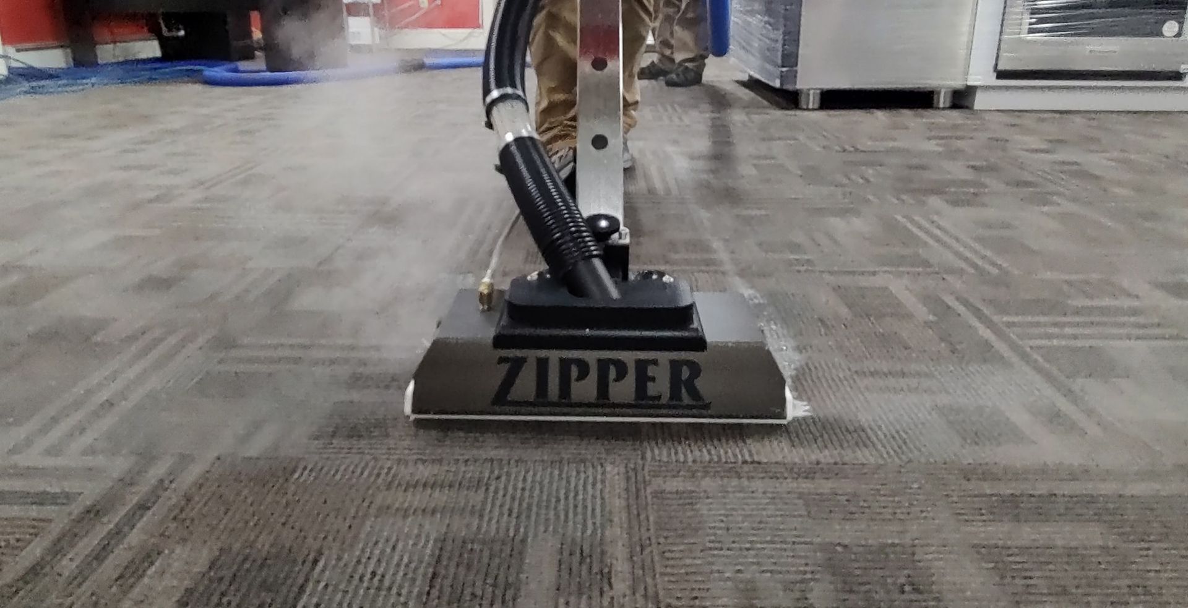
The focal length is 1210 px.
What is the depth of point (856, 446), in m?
1.346
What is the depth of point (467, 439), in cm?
134.7
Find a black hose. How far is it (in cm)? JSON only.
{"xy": [555, 220], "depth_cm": 134.5}
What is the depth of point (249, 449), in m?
1.327
